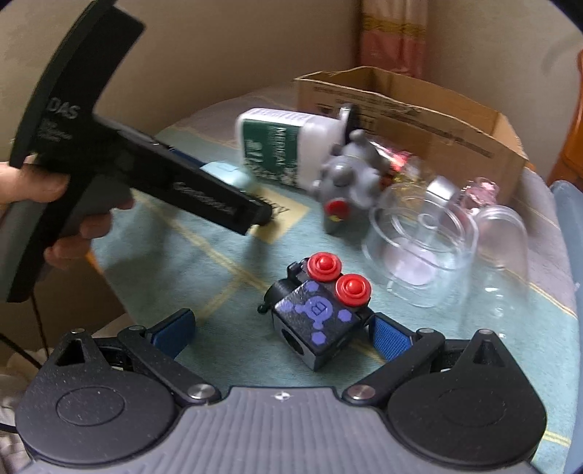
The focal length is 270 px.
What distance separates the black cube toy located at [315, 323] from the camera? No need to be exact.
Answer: About 11 cm.
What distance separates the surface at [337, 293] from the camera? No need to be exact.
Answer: About 11 cm.
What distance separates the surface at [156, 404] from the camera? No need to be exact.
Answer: About 5 cm.
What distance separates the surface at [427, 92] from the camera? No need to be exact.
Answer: About 36 cm.
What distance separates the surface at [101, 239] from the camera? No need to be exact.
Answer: About 20 cm.
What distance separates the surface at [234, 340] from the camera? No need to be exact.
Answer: About 15 cm.
